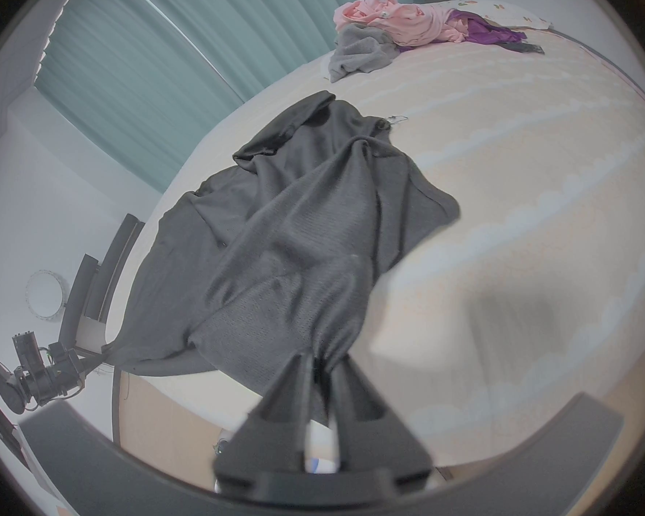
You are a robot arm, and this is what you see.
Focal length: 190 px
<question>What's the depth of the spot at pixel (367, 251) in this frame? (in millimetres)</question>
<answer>~95 mm.</answer>
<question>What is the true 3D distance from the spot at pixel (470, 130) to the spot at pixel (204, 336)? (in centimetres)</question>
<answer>~26 cm.</answer>
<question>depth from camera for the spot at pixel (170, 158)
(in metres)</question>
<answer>~1.51 m.</answer>
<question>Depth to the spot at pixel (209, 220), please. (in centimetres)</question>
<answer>~22 cm.</answer>
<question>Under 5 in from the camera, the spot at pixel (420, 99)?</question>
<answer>Nope.</answer>
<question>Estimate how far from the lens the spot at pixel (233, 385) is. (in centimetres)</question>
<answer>~12 cm.</answer>
